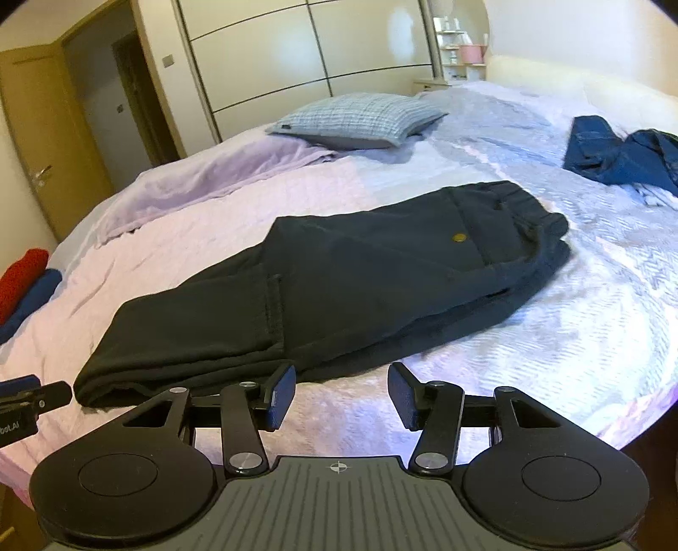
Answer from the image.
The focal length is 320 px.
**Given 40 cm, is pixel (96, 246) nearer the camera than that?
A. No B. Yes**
A

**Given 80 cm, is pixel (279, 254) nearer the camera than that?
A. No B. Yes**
B

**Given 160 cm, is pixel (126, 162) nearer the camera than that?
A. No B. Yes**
A

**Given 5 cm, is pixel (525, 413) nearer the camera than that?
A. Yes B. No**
B

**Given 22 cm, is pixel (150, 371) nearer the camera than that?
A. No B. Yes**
A

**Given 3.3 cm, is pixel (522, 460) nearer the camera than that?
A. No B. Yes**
A

